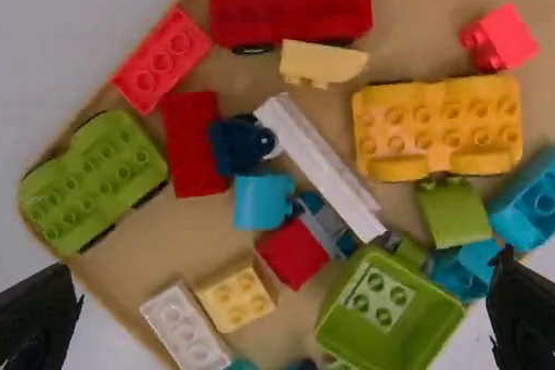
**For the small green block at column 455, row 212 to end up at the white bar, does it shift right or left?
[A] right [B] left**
[B]

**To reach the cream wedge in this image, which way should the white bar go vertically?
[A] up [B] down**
[A]

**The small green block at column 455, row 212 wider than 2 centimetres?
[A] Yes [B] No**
[A]

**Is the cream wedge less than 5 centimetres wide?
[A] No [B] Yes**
[B]

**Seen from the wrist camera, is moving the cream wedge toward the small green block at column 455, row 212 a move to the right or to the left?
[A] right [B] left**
[A]

